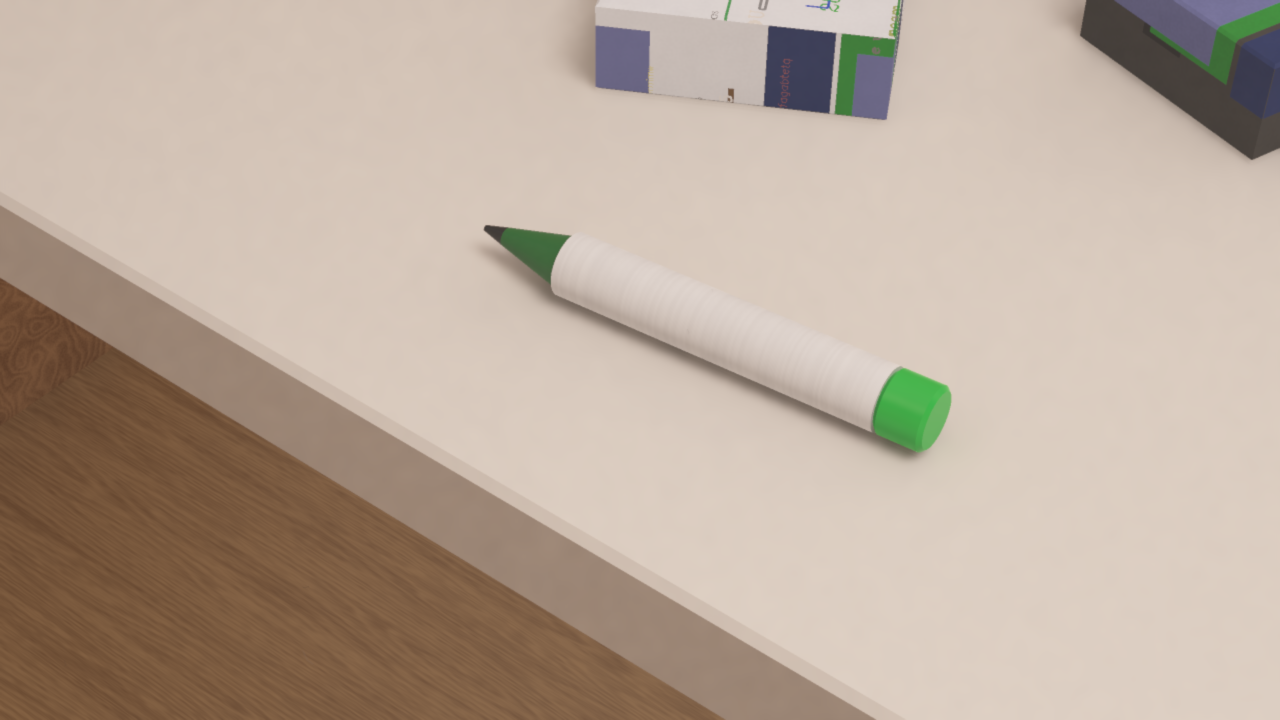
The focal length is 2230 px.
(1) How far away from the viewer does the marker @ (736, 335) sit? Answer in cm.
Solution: 47.1
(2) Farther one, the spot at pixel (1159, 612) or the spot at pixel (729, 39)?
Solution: spot at pixel (729, 39)
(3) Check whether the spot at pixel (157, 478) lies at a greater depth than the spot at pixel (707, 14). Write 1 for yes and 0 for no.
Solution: 1
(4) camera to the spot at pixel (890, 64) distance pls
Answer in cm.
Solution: 53.9
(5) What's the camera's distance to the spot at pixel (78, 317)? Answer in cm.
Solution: 53.0
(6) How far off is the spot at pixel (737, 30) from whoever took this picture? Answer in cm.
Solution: 54.0
